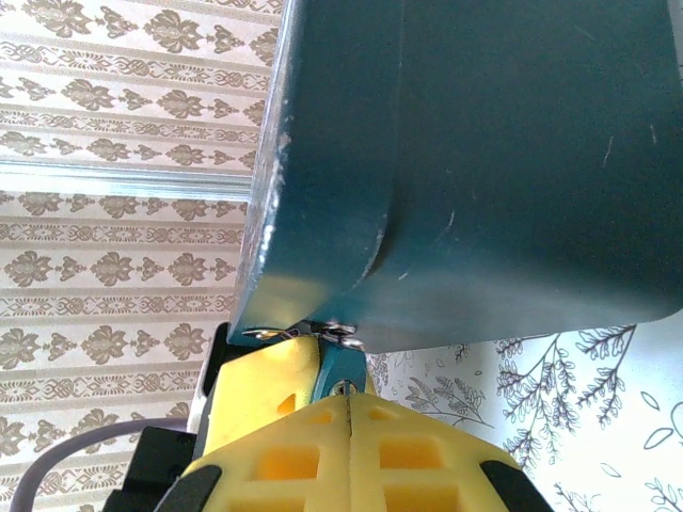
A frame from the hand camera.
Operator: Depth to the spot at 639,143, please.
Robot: The camera is 7.1 centimeters from the spot at 639,143.
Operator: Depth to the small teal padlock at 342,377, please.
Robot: The camera is 11.2 centimeters from the small teal padlock at 342,377.
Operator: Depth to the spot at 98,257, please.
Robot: The camera is 78.3 centimeters from the spot at 98,257.
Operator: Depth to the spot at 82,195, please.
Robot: The camera is 81.5 centimeters from the spot at 82,195.
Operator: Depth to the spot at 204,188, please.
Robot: The camera is 87.2 centimeters from the spot at 204,188.
